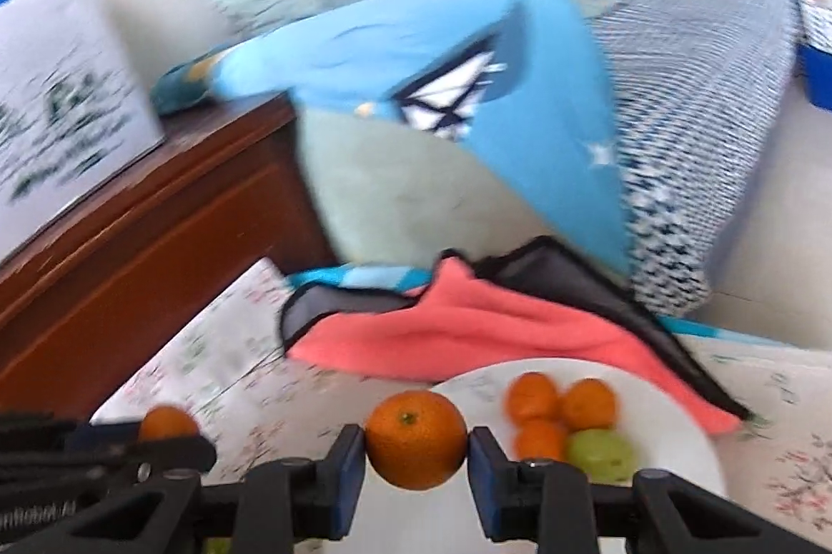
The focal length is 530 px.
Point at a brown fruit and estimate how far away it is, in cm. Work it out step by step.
Pixel: (418, 433)
Edges: (416, 390), (416, 490)
Span in pixels = 490 - 390 = 100 px
True span ≈ 2.7 cm
Distance from the camera = focal length × true span / span in pixels = 530 × 2.7 / 100 = 14.3 cm
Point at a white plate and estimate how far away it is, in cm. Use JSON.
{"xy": [406, 537], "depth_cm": 26.2}
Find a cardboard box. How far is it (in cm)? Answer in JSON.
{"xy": [5, 121], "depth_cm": 32.4}
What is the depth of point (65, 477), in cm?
14.0
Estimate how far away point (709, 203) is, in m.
0.572
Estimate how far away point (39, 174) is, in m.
0.360
